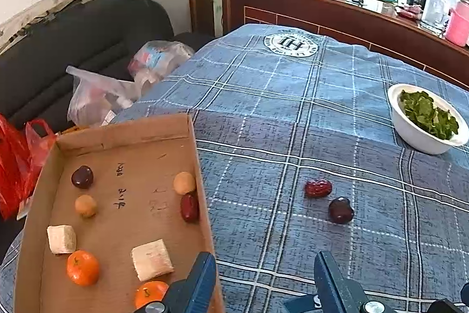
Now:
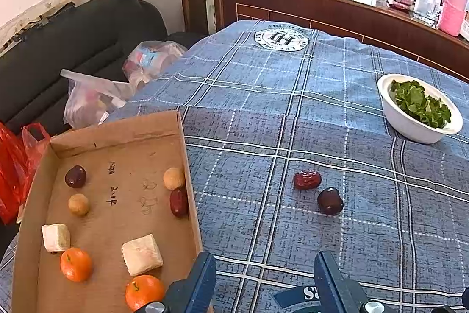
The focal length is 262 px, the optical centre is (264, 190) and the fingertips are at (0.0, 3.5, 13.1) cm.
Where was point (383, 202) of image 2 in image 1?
[391, 213]
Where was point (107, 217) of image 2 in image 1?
[115, 220]
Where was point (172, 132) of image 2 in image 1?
[182, 135]
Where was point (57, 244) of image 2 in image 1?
[63, 246]
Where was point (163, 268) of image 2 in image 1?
[173, 273]
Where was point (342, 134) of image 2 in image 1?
[352, 143]
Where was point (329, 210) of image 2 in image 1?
[340, 219]
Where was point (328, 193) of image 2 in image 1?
[339, 202]
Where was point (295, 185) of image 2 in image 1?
[306, 193]
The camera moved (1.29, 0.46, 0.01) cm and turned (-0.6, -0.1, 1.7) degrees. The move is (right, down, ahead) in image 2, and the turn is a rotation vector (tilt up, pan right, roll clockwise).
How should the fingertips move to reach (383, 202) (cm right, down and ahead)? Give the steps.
Match in image 1: (391, 213)
Lens distortion: too large to triangulate
Depth ~ 28.4 cm
Right of the camera ~ 13.9 cm
Down from the camera ~ 1.5 cm
From the fingertips = (right, down, depth) - fingertips = (13.9, 1.5, 28.4) - (0.0, 3.5, 13.1) = (13.9, -2.0, 15.3) cm
Between the fingers? no
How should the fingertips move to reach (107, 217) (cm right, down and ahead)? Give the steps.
Match in image 1: (115, 220)
Lens distortion: too large to triangulate
Depth ~ 25.2 cm
Right of the camera ~ -17.4 cm
Down from the camera ~ 3.0 cm
From the fingertips = (right, down, depth) - fingertips = (-17.4, 3.0, 25.2) - (0.0, 3.5, 13.1) = (-17.4, -0.5, 12.1) cm
Between the fingers? no
